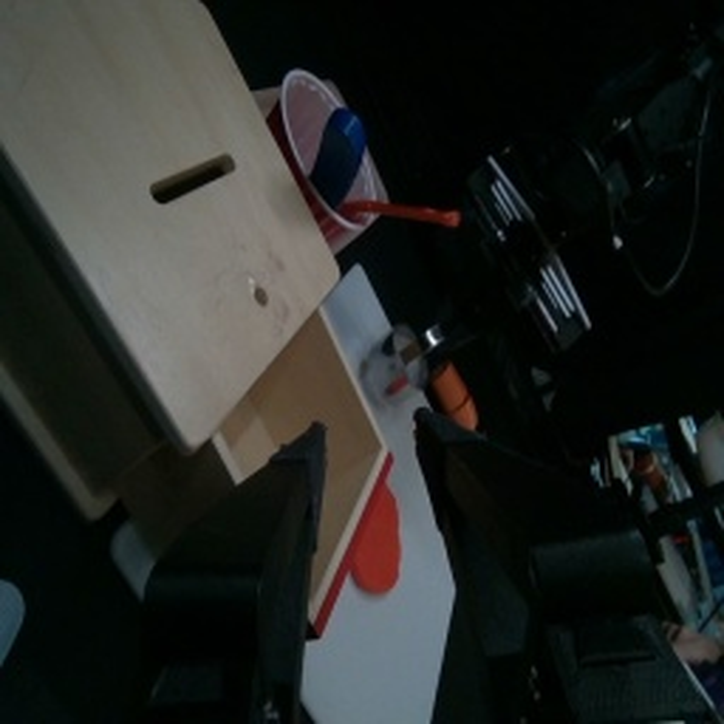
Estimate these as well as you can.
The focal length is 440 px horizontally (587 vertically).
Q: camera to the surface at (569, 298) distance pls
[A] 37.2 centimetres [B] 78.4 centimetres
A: [A] 37.2 centimetres
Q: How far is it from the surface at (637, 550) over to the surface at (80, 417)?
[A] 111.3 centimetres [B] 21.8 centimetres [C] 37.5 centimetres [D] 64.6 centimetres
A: [B] 21.8 centimetres
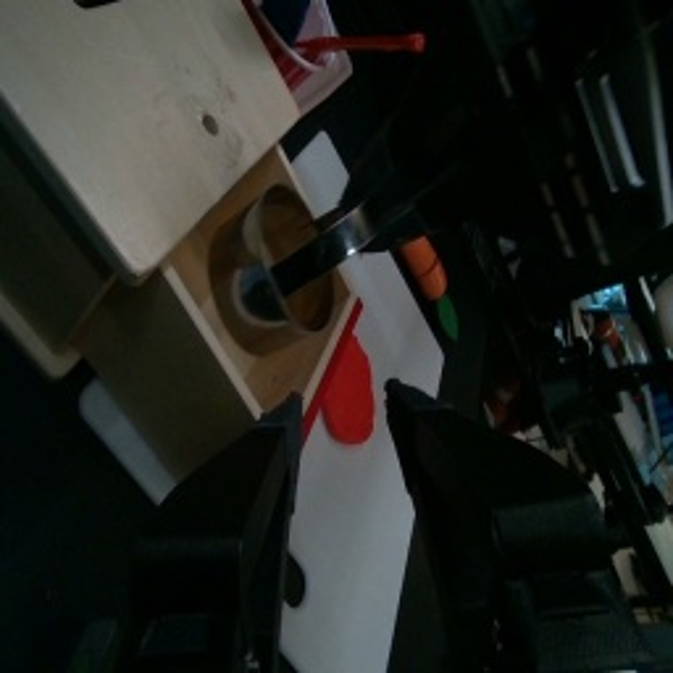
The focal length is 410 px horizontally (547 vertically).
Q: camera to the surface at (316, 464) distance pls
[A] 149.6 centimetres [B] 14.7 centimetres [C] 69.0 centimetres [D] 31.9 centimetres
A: [D] 31.9 centimetres
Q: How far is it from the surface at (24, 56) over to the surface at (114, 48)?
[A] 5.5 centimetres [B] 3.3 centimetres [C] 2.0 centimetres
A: [B] 3.3 centimetres
